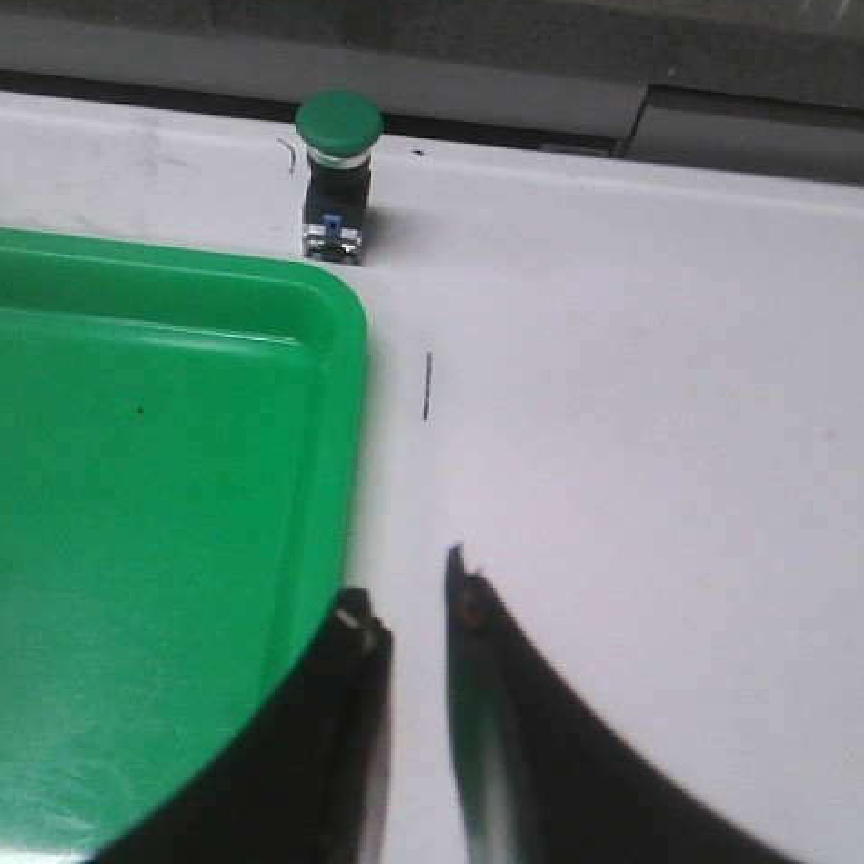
Input: How wide is the green button, so I know how far to open the claw? Use inches.
Output: ~1.4 inches.
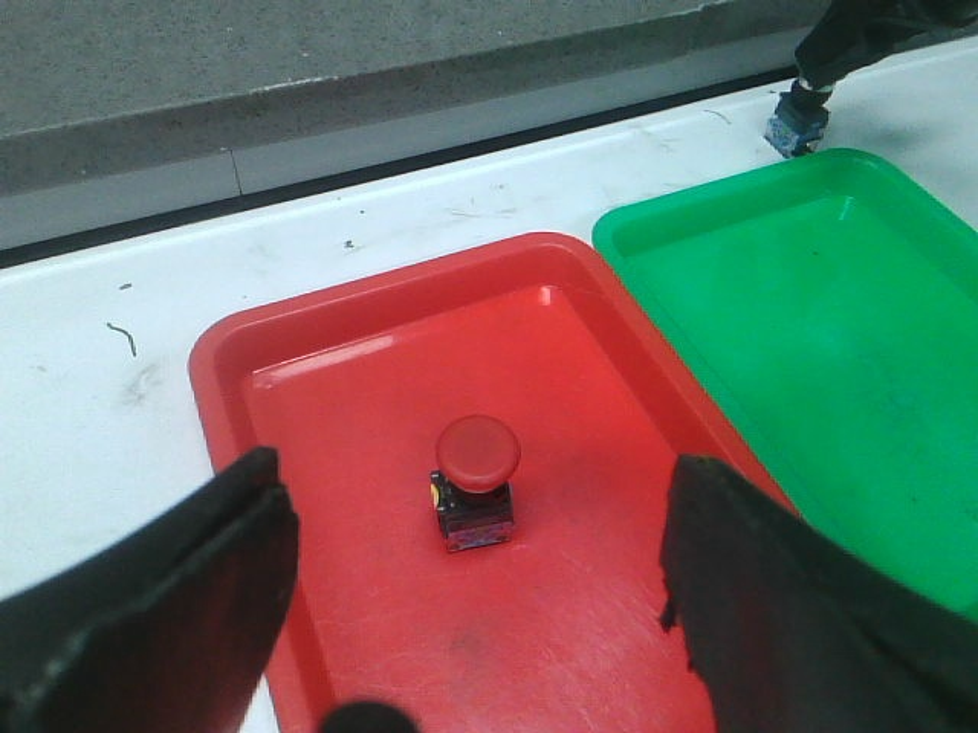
Input: How wide is the red button, so I know how far to open the claw? Use inches.
Output: ~1.4 inches.
